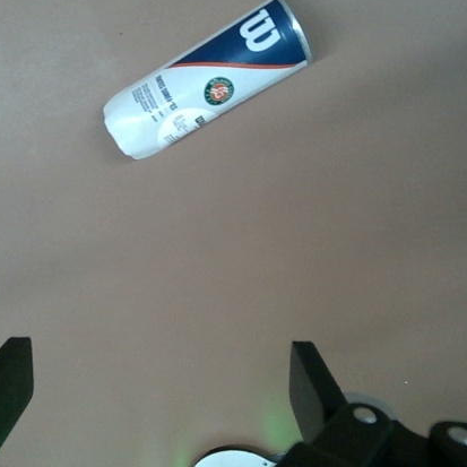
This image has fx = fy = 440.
In the plane normal to the approach direction, the tool must move to align with the can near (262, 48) by 0.08 m right and 0.18 m up.
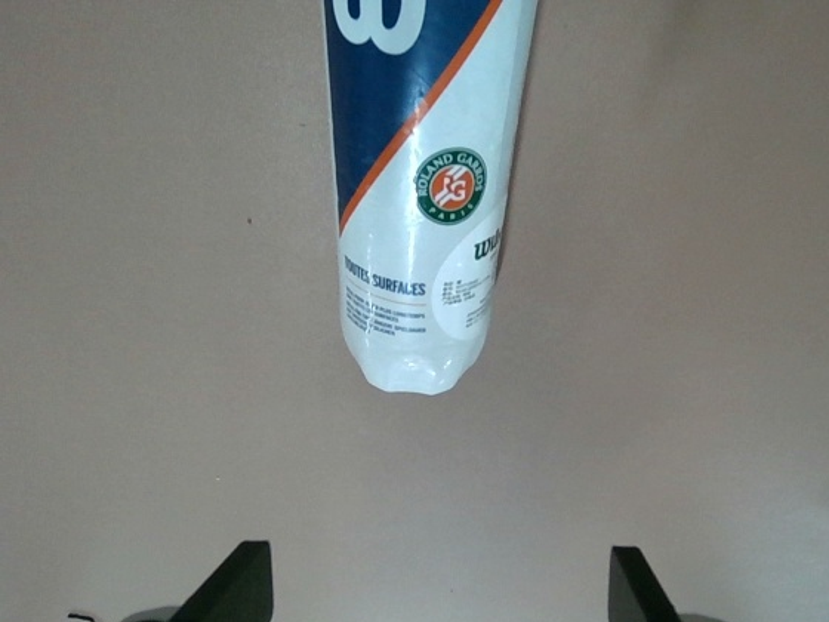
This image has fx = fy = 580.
In the plane normal to the approach direction, the tool must move to align with the can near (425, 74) by 0.01 m left and 0.15 m up.
